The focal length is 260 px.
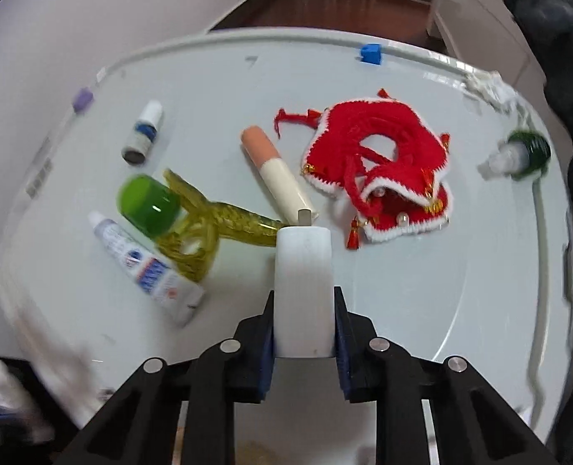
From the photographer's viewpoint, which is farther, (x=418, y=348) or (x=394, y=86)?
(x=394, y=86)

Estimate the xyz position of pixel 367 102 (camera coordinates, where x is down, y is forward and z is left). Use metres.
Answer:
(-0.100, 0.171, -0.060)

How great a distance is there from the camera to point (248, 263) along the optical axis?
15.0 centimetres

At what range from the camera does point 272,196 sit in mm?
164

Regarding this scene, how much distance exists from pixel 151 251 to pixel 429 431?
210 millimetres

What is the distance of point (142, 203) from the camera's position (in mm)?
154

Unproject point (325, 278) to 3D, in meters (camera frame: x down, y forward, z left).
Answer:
(0.017, 0.094, -0.015)

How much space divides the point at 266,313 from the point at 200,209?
75 millimetres

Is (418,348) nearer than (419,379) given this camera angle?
No

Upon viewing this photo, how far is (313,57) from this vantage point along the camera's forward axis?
0.701 ft

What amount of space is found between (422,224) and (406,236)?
1.3 cm

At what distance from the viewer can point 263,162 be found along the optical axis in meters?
0.16

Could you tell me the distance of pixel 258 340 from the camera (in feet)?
0.27

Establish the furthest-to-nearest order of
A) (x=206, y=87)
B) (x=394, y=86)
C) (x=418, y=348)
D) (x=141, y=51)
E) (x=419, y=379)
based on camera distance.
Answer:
(x=141, y=51)
(x=206, y=87)
(x=394, y=86)
(x=418, y=348)
(x=419, y=379)

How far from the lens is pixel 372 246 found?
0.14 metres

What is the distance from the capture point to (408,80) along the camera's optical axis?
0.19m

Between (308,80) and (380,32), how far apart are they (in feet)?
3.56
